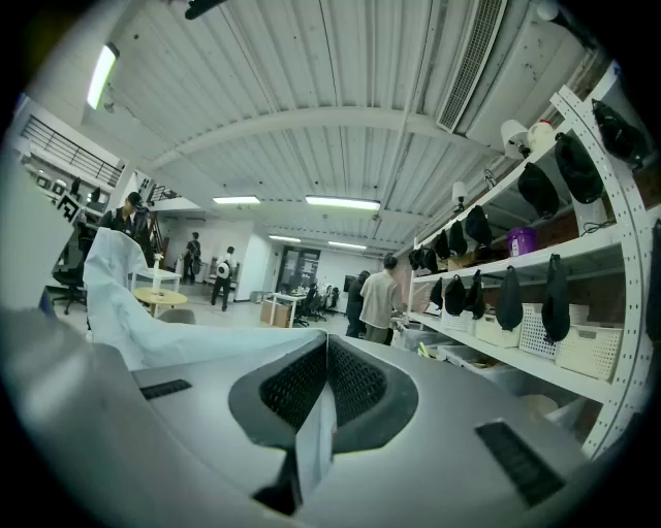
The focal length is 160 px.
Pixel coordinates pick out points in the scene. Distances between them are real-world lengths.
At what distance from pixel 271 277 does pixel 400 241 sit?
4.744m

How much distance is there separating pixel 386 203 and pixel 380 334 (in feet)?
7.511

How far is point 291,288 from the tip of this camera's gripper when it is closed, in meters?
3.755

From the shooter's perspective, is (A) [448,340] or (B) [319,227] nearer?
(A) [448,340]

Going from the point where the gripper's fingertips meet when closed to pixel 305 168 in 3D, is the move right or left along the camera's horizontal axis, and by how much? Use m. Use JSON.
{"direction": "left", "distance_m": 0.375}

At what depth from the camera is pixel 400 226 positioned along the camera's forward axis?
140.64 inches

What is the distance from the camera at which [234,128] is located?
1.368 meters

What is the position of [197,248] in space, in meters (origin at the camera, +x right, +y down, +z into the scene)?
(-4.139, -0.363, 4.056)

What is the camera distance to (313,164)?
6.915ft

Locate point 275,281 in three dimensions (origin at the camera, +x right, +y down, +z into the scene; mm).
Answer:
(-2096, 827, 5803)

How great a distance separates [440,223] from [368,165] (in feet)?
5.116

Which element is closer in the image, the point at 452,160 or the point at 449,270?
the point at 449,270

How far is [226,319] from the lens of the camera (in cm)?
285.5

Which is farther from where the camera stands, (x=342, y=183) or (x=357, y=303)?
(x=357, y=303)

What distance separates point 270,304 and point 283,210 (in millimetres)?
2330

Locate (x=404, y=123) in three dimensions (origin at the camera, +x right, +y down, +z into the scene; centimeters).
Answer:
(64.5, -118.2, 102.1)

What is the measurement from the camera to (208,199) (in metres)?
3.491

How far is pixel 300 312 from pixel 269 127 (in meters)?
3.488

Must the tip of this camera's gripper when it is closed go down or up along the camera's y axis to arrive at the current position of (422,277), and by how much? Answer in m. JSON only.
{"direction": "down", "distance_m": 0.144}

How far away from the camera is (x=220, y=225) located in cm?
490.6

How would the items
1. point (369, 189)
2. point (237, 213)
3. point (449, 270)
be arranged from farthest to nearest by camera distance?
point (237, 213) > point (369, 189) > point (449, 270)

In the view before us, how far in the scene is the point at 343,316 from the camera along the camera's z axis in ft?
19.108

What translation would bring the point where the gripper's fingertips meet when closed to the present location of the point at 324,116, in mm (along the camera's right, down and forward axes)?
(-40, -1422, 1072)

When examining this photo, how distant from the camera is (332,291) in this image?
535.7 centimetres

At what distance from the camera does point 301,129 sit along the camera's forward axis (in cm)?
151.7

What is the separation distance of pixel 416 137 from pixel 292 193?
2.374m

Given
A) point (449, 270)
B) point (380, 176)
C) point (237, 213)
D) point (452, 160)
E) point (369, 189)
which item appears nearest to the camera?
point (449, 270)
